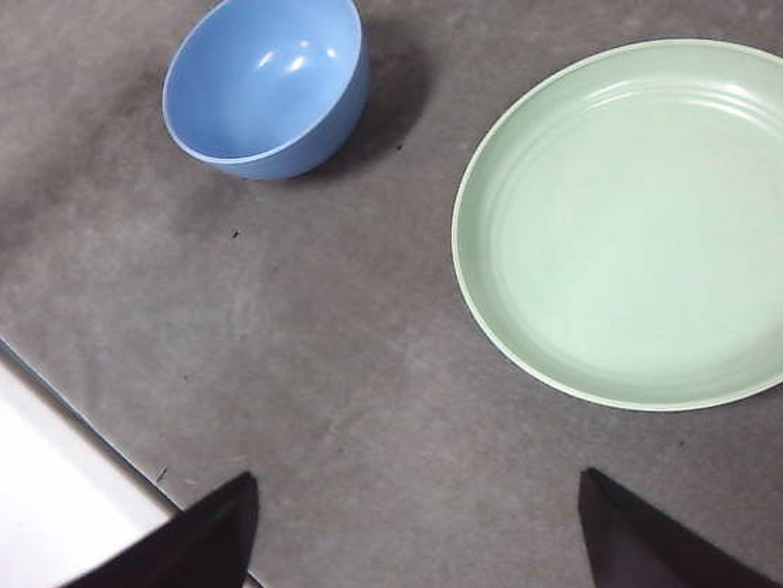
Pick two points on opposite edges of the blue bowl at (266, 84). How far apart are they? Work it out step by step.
True size: about 13.1 cm
Opposite edges: (164, 89), (367, 89)
Size in pixels = 367 - 164 = 203 px
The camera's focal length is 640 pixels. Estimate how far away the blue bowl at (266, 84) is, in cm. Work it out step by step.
Distance = focal length * true size / size in pixels = 640 * 13.1 / 203 = 41.3 cm
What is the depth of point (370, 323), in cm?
36.9
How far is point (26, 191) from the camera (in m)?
0.498
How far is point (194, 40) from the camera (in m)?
0.412
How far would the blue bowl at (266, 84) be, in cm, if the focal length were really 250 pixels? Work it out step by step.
Distance = focal length * true size / size in pixels = 250 * 13.1 / 203 = 16.1 cm
